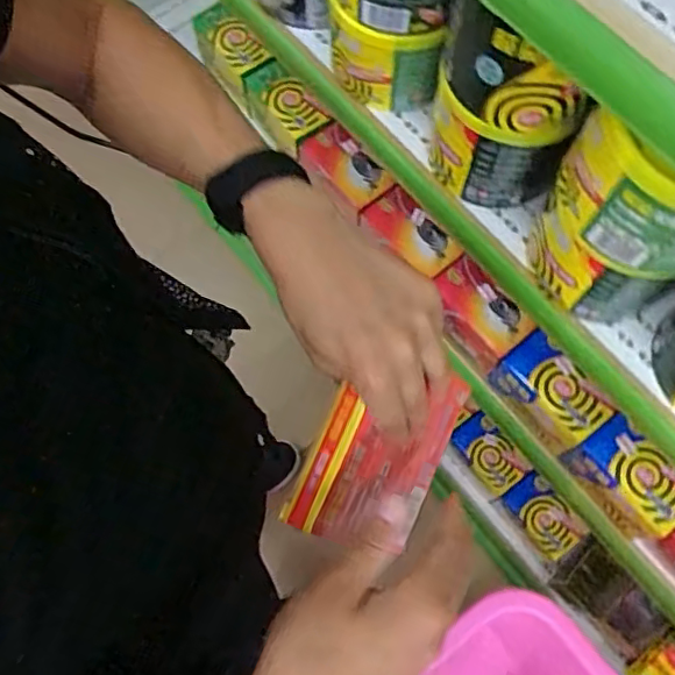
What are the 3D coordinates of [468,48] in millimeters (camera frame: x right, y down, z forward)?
(119, -262, 596)

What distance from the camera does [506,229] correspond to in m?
0.636

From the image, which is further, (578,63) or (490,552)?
(490,552)

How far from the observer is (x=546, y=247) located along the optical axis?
1.889ft

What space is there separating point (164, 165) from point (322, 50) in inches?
14.12

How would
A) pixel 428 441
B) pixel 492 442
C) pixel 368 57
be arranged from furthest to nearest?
pixel 492 442
pixel 368 57
pixel 428 441

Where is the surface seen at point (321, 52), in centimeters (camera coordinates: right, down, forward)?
(-1.7, -31.1, 72.0)

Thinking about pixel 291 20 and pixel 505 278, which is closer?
pixel 505 278

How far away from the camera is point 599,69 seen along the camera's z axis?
0.371 metres

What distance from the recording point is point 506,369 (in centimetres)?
82.2

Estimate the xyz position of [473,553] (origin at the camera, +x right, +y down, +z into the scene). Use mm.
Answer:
(256, 408, 1245)

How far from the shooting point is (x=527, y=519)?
1.146 meters

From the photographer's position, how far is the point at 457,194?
0.632 metres

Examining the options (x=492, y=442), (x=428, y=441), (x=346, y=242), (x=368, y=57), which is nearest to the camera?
(x=346, y=242)

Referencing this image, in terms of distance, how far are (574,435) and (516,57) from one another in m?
0.478

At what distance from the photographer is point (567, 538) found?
1.131m

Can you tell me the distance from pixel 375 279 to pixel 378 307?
0.017 meters

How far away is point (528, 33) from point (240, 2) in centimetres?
45.4

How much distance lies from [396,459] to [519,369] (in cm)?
43.1

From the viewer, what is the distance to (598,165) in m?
0.449

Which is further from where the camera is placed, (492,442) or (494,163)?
(492,442)

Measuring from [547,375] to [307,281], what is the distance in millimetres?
523

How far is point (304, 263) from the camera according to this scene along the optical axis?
1.206 ft
